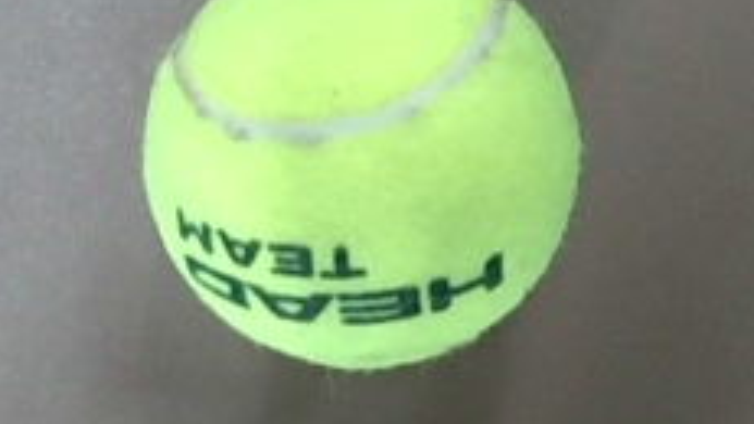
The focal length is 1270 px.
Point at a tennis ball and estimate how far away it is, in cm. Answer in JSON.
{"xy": [360, 112], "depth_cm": 17.0}
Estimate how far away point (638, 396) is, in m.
0.233
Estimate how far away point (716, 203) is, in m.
0.230
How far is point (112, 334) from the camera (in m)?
0.229
